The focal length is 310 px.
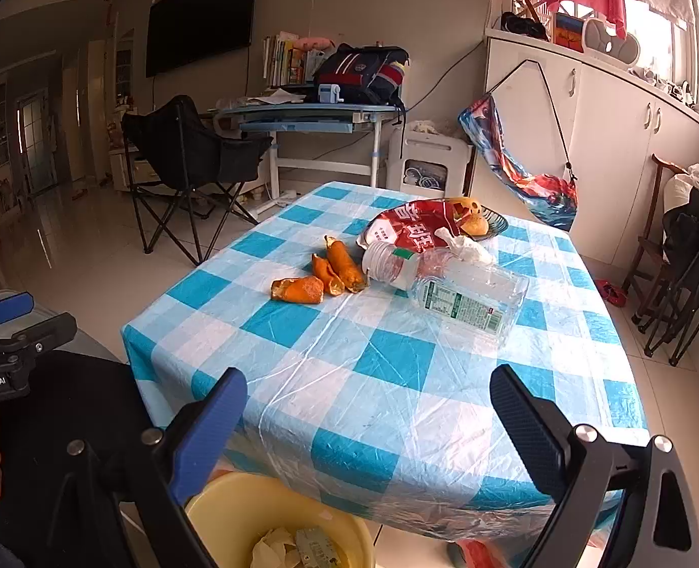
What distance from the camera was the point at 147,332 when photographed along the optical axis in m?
0.245

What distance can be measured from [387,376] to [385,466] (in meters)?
0.073

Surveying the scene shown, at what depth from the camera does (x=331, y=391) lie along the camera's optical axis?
212 mm

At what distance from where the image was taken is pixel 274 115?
1.237 metres

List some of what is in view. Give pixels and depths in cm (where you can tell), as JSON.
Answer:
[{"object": "small green carton", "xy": [318, 558]}, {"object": "red bag", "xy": [414, 226], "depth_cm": 34.7}, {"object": "yellow bin", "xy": [207, 508], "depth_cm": 26.9}, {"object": "clear bottle", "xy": [450, 289]}]

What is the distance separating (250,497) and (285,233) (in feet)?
1.199

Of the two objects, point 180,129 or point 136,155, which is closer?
point 180,129

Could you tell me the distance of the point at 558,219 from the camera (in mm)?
1073

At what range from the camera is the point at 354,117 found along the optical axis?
106.5cm

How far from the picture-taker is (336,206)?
512 millimetres

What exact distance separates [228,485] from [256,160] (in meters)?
1.173

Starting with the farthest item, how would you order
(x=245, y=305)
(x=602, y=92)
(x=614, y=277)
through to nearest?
1. (x=614, y=277)
2. (x=602, y=92)
3. (x=245, y=305)

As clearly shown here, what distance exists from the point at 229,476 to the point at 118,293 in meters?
1.070

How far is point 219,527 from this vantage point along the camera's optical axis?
286mm

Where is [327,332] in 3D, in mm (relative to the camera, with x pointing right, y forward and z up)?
(-19, 265, -42)

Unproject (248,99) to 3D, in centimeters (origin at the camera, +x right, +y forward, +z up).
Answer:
(-46.9, 117.2, 82.6)

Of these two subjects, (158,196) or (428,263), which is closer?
(428,263)

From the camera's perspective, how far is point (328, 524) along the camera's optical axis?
1.153 feet
